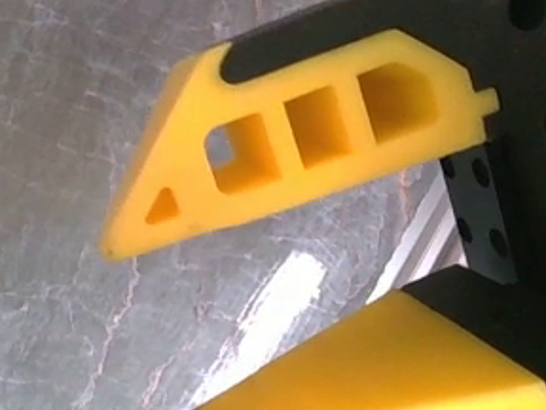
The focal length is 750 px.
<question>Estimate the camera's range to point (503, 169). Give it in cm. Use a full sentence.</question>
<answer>The camera sees point (503, 169) at a depth of 15cm.</answer>
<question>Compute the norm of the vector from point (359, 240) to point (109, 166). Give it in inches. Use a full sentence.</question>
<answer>Going straight from point (359, 240) to point (109, 166) covers 5in.</answer>
